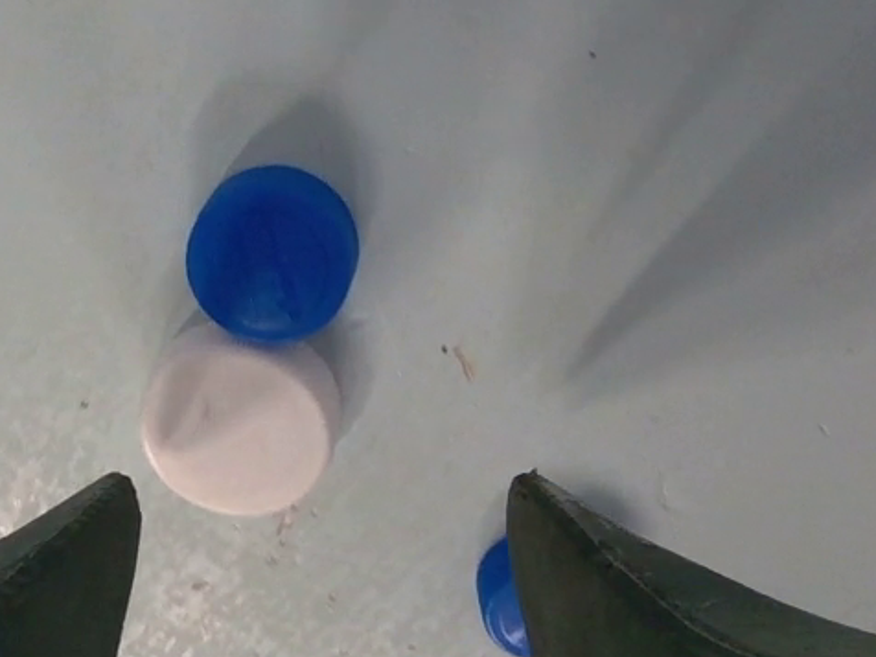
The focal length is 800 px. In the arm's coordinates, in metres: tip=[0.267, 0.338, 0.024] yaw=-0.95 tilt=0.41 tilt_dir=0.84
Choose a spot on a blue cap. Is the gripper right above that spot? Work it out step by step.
Blue cap: pixel (275, 238)
Going straight down, the gripper lands at: (324, 464)
Error right in the image ≈ -0.007 m
Error up in the image ≈ 0.045 m
Image right, in the arm's axes = (cos(yaw), sin(yaw)) = (cos(-0.95), sin(-0.95)) = (0.582, -0.813)
Image up, in the arm's axes = (-sin(yaw), cos(yaw)) = (0.813, 0.582)
Move = error right · image right + error up · image up = -0.007 · (0.582, -0.813) + 0.045 · (0.813, 0.582) = (0.033, 0.032) m
New position = tip + move = (0.267, 0.338) + (0.033, 0.032) = (0.300, 0.370) m
Length of the move = √(0.033² + 0.032²) = 0.046 m
Lined up (within 0.02 m)? 0.046 ≥ 0.02, so no
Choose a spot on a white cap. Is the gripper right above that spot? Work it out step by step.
White cap: pixel (243, 398)
Going straight down, the gripper lands at: (324, 464)
Error right in the image ≈ -0.016 m
Error up in the image ≈ 0.012 m
Image right, in the arm's axes = (cos(yaw), sin(yaw)) = (cos(-0.95), sin(-0.95)) = (0.582, -0.813)
Image up, in the arm's axes = (-sin(yaw), cos(yaw)) = (0.813, 0.582)
Move = error right · image right + error up · image up = -0.016 · (0.582, -0.813) + 0.012 · (0.813, 0.582) = (0.000, 0.020) m
New position = tip + move = (0.267, 0.338) + (0.000, 0.020) = (0.267, 0.358) m
Length of the move = √(0.000² + 0.020²) = 0.02000 m
Lined up (within 0.02 m)? 0.02000 ≥ 0.02, so no
